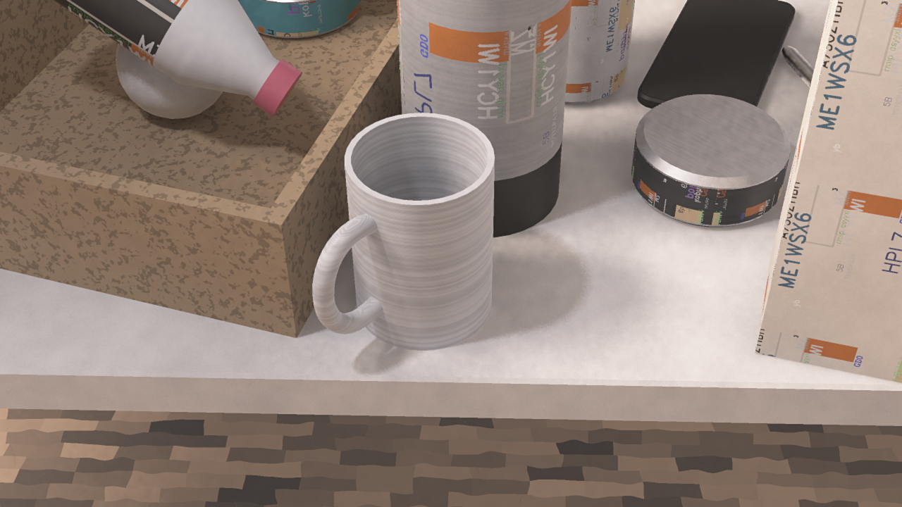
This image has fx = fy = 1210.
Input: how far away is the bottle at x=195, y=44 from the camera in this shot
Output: 640 mm from the camera.
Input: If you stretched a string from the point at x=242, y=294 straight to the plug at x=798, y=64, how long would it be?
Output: Straight line: 393 mm.
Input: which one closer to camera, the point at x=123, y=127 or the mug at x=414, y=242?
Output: Going with the mug at x=414, y=242.
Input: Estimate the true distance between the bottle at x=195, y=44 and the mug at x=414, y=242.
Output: Roughly 184 mm.
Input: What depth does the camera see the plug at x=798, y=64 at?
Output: I'd estimate 767 mm.
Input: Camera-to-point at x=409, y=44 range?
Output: 600 mm from the camera.
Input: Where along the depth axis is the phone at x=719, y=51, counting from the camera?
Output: Around 779 mm.
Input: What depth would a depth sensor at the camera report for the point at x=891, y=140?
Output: Maybe 493 mm.
